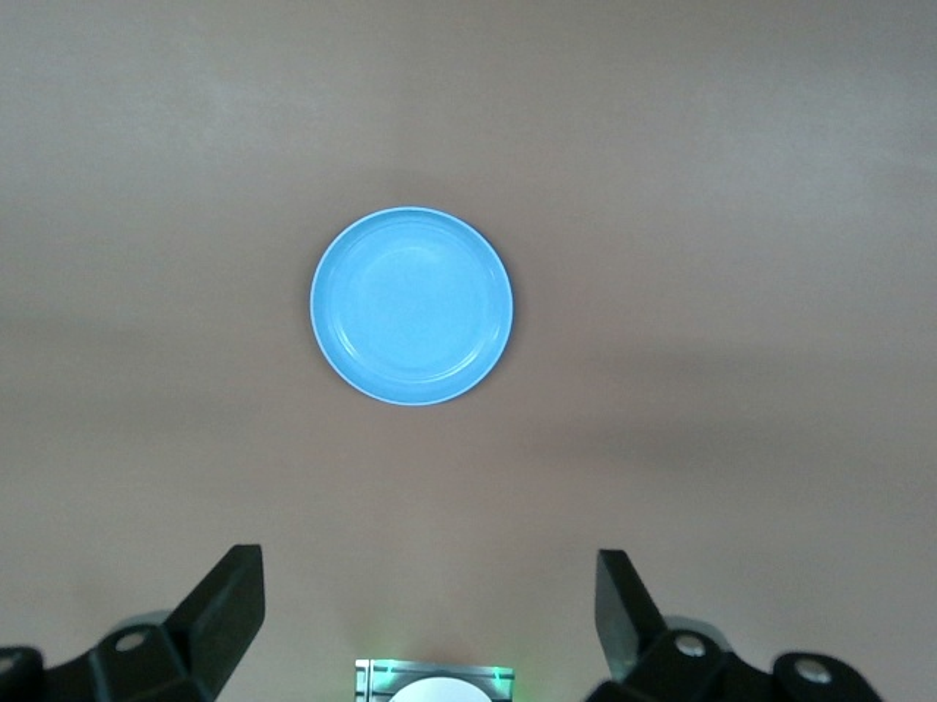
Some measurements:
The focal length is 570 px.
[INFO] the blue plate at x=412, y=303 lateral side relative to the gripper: left
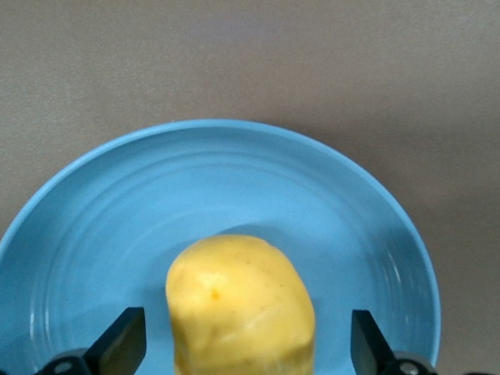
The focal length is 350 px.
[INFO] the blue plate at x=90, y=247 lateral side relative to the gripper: left
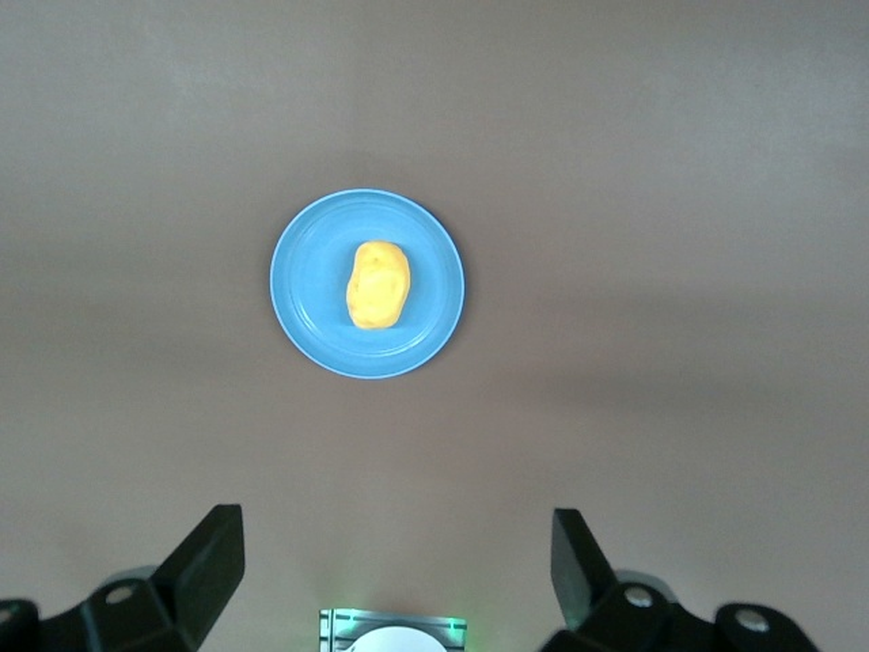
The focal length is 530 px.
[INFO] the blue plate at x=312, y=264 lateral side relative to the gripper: left
